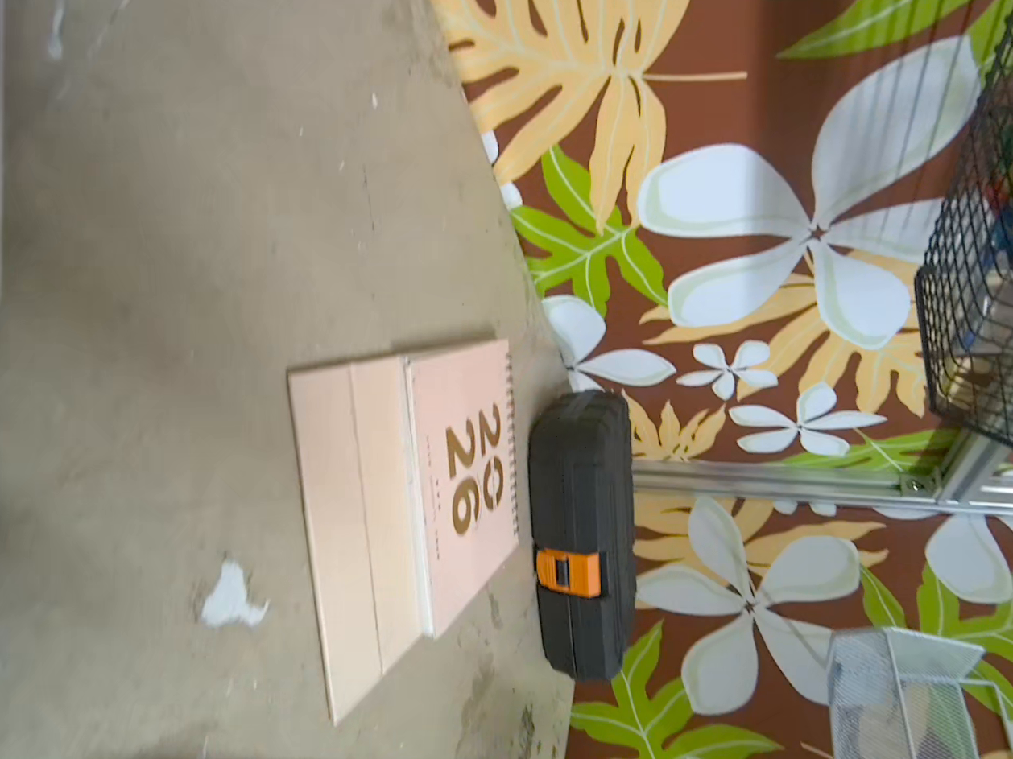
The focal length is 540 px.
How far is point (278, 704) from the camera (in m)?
0.222
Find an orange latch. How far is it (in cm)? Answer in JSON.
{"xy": [568, 572], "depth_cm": 47.6}
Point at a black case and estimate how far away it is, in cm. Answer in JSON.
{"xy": [579, 442], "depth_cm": 45.4}
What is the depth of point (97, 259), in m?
0.155
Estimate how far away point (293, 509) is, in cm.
22.8
